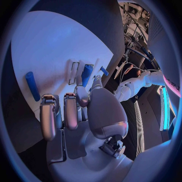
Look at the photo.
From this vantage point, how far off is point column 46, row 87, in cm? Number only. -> 9.2
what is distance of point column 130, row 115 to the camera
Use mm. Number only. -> 1469
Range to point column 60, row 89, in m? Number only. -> 0.135
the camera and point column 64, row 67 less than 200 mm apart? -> yes
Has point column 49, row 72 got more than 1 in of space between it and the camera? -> yes
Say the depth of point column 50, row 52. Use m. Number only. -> 0.063
